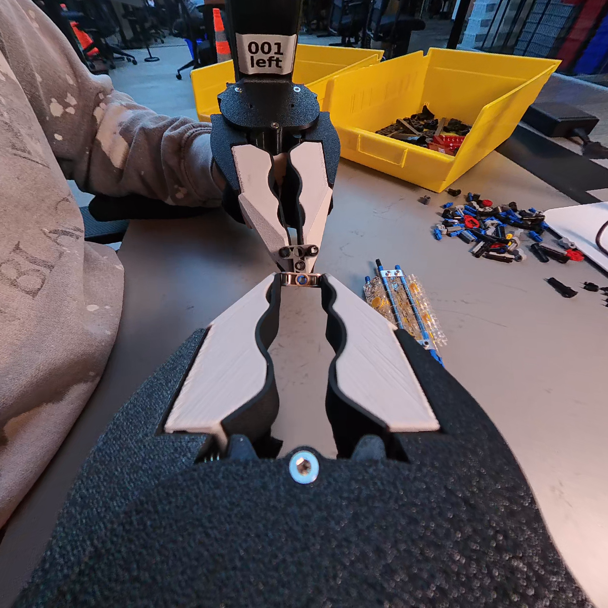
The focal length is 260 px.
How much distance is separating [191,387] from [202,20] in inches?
141.74

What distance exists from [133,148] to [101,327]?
0.22 metres

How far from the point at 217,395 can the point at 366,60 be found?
0.58 metres

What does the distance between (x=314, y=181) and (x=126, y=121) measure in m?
0.28

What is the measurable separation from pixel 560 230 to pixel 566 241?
2.1 centimetres

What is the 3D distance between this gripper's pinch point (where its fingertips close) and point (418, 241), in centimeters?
20.0

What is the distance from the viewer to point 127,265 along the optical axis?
0.916 feet

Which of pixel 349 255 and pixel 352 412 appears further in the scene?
pixel 349 255

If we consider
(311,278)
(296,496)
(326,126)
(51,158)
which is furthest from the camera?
(51,158)

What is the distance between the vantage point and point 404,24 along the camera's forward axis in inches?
96.43

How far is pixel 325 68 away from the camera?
0.53 m

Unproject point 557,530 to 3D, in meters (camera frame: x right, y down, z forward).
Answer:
(0.138, 0.124, 0.139)

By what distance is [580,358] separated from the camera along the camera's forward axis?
0.20 metres

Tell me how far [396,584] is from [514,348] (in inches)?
9.09

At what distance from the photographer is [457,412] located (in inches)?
2.63

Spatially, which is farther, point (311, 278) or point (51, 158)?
point (51, 158)

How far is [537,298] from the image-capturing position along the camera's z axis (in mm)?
238

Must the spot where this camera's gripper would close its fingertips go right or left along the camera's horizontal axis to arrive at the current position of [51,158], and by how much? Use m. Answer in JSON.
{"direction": "left", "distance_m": 0.222}

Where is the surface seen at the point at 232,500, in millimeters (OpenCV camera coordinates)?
(-13, 36, 47)

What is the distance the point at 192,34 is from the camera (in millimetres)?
2524

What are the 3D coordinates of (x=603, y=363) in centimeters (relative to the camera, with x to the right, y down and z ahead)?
(23.1, 4.6, 19.7)

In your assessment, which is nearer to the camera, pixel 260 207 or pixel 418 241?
pixel 260 207

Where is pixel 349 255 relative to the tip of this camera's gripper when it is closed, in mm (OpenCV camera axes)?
(50, -39, 128)

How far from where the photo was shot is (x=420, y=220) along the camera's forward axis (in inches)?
12.52

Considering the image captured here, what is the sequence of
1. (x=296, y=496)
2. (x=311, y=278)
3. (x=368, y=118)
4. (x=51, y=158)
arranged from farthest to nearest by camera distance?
(x=368, y=118) → (x=51, y=158) → (x=311, y=278) → (x=296, y=496)

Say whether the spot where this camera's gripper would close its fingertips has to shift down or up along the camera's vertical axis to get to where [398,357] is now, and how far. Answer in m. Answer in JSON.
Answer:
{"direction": "down", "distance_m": 0.032}

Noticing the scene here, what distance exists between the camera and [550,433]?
168 millimetres
